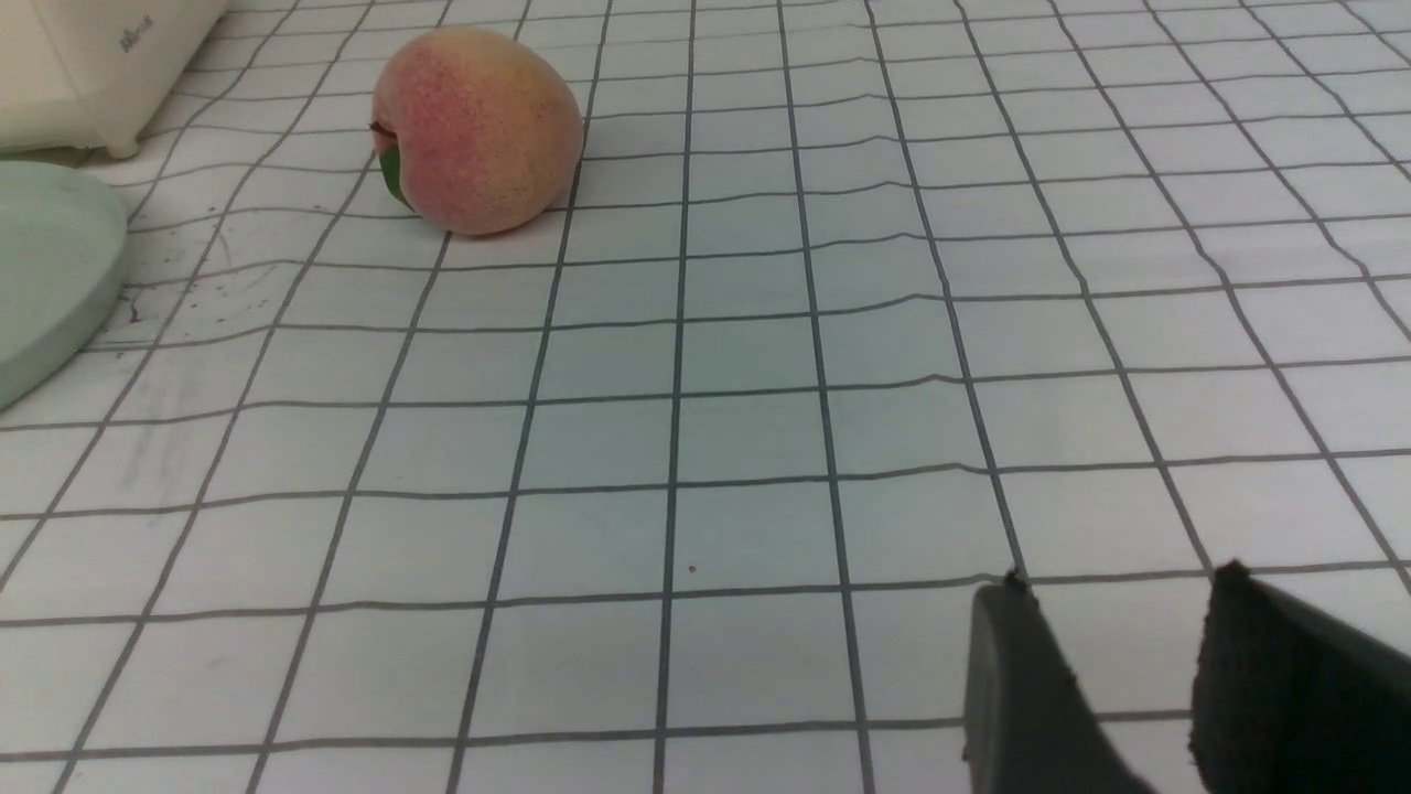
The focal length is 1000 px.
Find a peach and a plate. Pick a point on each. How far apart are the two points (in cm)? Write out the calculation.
Peach: pixel (477, 119), depth ≈ 36.0 cm
Plate: pixel (61, 211), depth ≈ 42.6 cm
Offset in the image plane ≈ 19.4 cm
Depth offset = 42.6 − 36.0 = 6.6 cm
Total distance = √(offset in the image plane² + depth offset²) = √(19.4² + 6.6²) = 20.5 cm
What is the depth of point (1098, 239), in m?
0.375
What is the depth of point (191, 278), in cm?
39.7
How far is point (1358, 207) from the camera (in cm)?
37.8
